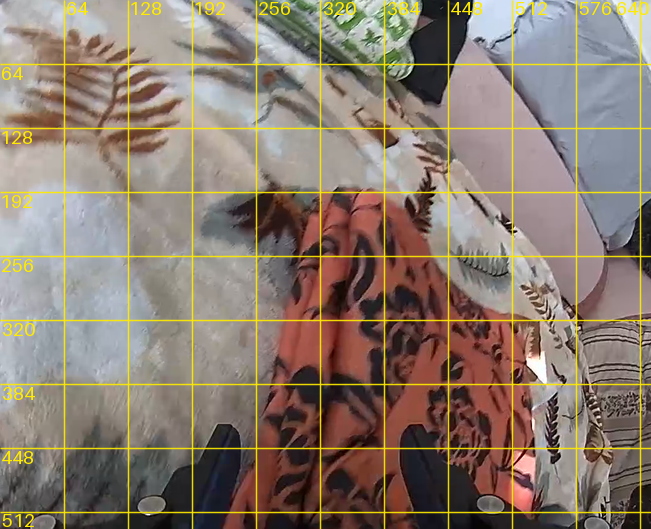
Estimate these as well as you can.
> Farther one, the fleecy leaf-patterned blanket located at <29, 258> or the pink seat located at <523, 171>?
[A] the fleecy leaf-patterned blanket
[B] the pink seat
B
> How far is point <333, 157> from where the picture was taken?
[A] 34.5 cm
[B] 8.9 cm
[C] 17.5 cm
A
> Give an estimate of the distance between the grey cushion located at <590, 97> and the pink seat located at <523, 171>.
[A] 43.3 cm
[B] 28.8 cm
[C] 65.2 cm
B
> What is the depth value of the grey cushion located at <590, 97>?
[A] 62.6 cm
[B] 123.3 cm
A
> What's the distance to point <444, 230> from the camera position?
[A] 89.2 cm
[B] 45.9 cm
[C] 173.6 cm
B
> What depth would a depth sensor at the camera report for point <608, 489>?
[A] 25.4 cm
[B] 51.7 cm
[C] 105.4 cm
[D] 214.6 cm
B
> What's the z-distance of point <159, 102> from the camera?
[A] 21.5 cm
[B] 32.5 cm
A
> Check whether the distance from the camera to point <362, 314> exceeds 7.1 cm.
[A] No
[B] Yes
B
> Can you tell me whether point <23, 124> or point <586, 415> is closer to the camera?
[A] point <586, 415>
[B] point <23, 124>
B
